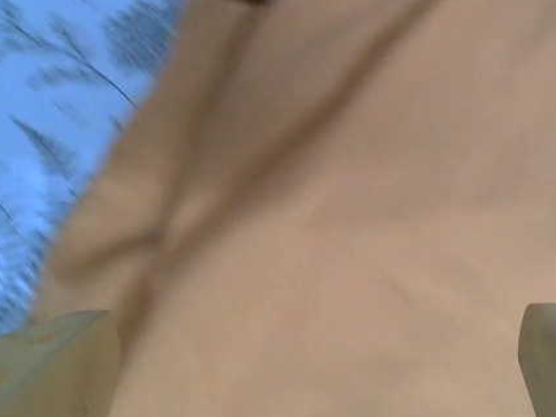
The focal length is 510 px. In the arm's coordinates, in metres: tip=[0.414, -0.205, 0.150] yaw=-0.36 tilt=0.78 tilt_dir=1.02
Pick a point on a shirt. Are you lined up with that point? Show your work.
Shirt: pixel (435, 170)
Where the gripper would land if it went straight down: (260, 317)
Gap right in the image ~ 0.086 m
Gap up in the image ~ 0.068 m
Image right, in the arm's axes = (cos(yaw), sin(yaw)) = (cos(-0.36), sin(-0.36)) = (0.936, -0.352)
Image up, in the arm's axes = (-sin(yaw), cos(yaw)) = (0.352, 0.936)
Move = gap right * image right + gap up * image up = 0.086 * (0.936, -0.352) + 0.068 * (0.352, 0.936) = (0.104, 0.033) m
Goal = tip + move = (0.414, -0.205) + (0.104, 0.033) = (0.518, -0.172) m
Length of the move = sqrt(0.104**2 + 0.033**2) = 0.109 m
Lined up (within 0.02 m)? 0.109 >= 0.02, so no
